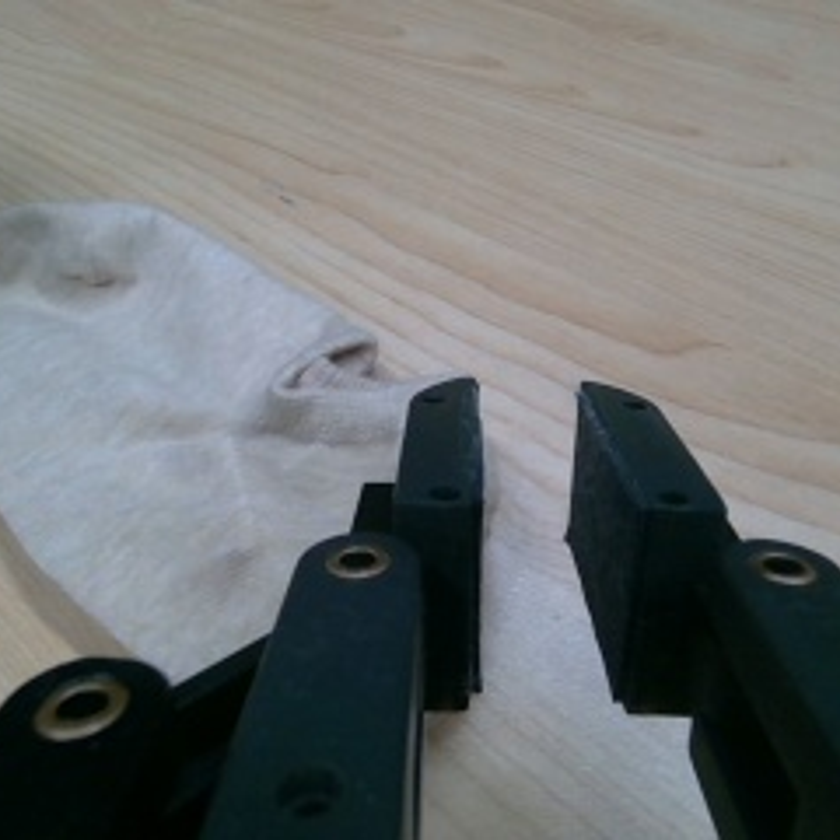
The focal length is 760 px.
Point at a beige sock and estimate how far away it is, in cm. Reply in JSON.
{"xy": [162, 407], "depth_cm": 17.5}
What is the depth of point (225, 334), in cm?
18.7
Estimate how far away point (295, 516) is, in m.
0.165
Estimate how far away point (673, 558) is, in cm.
7.4
